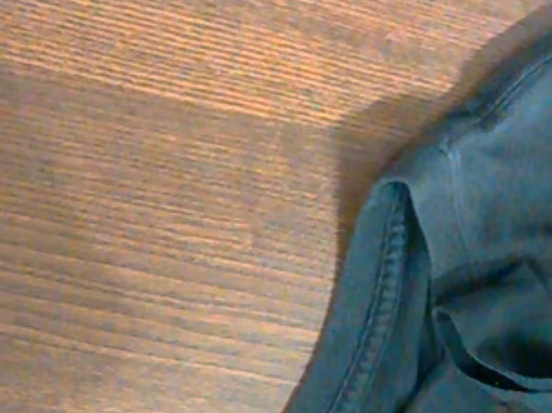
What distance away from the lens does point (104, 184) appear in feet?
0.735

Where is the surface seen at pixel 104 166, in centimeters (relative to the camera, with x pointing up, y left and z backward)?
(1.5, 6.7, -22.4)

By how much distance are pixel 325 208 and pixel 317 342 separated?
2.17 inches

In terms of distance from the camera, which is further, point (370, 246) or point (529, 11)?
point (529, 11)

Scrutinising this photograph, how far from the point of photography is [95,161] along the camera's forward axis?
223 mm

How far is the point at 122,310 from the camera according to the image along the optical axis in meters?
0.224

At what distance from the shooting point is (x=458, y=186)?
0.840 ft

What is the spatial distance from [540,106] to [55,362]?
22.5 centimetres

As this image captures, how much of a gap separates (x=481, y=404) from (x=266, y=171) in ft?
0.440

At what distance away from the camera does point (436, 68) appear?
25.9 centimetres

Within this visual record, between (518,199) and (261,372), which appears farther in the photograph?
(518,199)

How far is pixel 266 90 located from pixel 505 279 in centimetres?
12.8

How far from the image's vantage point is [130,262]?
226mm

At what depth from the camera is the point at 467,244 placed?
0.258 meters

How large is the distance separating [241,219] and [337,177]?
0.044 meters

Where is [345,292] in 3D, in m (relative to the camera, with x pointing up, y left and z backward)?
(-0.035, -0.027, -0.246)

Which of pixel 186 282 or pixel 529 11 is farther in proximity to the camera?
pixel 529 11

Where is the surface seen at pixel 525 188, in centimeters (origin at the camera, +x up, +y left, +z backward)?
(0.7, -10.4, -26.5)

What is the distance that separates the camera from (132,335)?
8.86 inches

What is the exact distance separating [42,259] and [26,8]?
0.316 feet

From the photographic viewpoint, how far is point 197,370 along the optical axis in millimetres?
231
